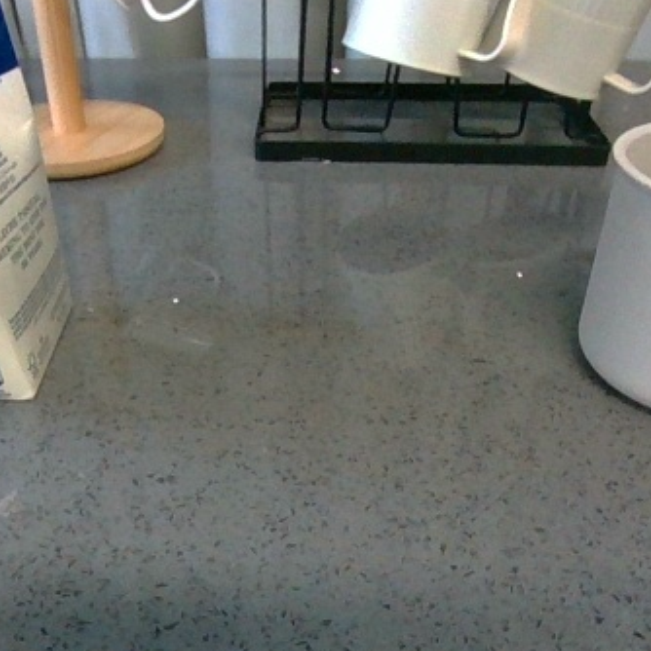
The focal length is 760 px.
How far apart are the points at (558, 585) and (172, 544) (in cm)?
11.8
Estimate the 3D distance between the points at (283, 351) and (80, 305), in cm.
10.1
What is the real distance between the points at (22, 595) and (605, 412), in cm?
22.0
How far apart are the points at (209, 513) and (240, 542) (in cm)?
1.7
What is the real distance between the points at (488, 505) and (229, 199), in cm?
27.1
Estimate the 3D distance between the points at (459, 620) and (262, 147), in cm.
36.9
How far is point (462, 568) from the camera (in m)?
0.23
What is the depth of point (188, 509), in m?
0.25
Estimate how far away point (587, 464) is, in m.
0.27
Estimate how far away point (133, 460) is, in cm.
27.2
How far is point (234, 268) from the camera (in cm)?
39.2
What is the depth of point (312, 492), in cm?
25.9
